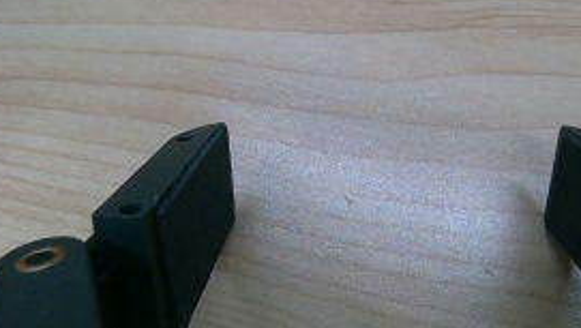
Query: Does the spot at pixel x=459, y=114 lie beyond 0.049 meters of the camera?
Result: Yes
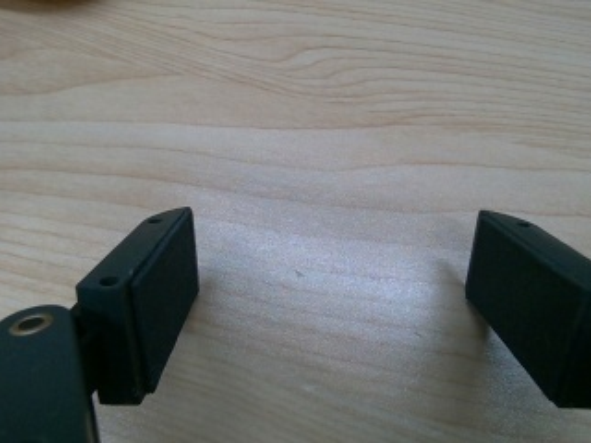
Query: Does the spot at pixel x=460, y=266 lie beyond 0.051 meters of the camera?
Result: Yes
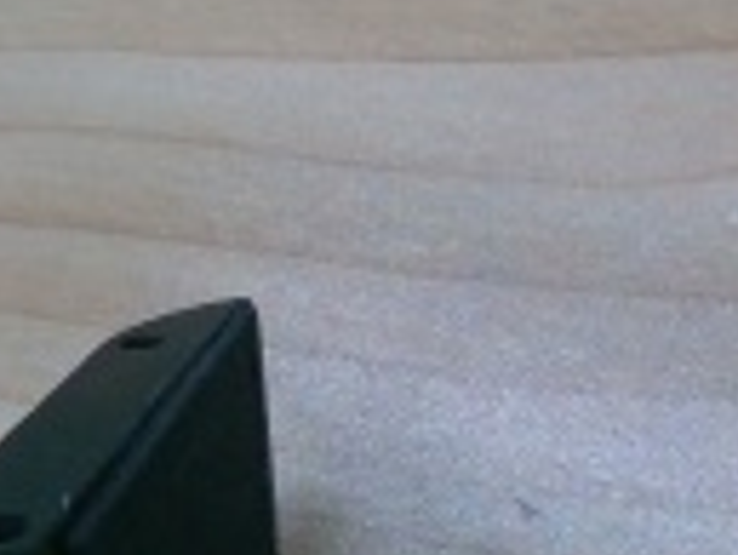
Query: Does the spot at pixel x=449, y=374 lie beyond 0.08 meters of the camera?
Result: Yes
